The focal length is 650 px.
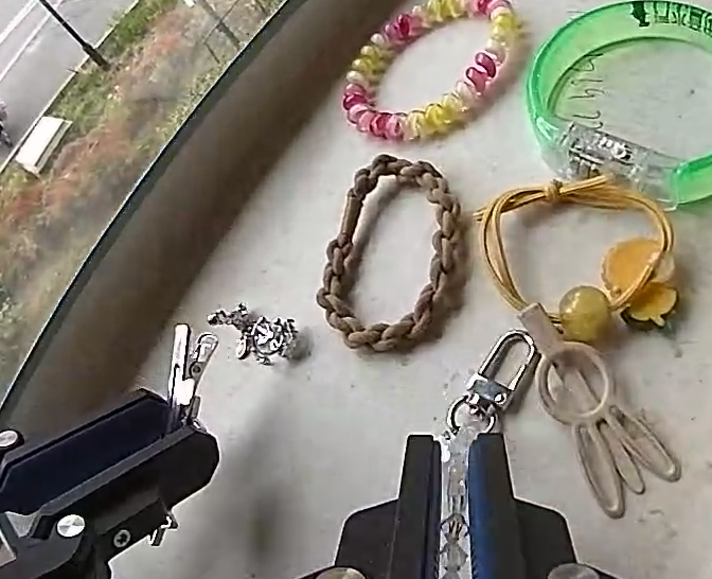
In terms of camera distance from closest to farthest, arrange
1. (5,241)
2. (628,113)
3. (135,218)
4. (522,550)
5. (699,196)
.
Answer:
(522,550)
(699,196)
(628,113)
(135,218)
(5,241)

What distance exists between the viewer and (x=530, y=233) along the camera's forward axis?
18.0 cm

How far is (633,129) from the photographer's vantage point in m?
0.181

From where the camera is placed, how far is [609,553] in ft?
0.440

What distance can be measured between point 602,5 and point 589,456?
0.472 ft

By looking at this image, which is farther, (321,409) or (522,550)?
(321,409)

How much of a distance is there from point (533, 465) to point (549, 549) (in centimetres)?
6.7

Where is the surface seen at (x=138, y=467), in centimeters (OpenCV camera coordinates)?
(-5.5, 4.3, 15.2)

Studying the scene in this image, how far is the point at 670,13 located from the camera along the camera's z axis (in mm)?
182

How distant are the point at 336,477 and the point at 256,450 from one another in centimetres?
2.9

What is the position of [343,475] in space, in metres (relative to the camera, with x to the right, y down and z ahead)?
(-0.004, 0.050, 0.173)

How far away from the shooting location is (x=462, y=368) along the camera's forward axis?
0.560ft

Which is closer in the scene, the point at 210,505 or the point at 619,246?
the point at 619,246

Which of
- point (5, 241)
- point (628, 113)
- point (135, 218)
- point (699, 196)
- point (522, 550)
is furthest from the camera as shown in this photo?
point (5, 241)

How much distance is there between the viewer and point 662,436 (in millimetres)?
141

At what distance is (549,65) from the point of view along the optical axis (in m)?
0.194

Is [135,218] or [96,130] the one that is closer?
[135,218]

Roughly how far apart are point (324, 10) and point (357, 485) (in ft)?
0.600

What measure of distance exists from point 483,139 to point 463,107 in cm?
1.4

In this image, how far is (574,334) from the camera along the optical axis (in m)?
0.155

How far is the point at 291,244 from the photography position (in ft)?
0.721

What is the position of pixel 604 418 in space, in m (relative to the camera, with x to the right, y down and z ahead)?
(0.059, 0.031, 0.145)

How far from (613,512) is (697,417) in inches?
1.22
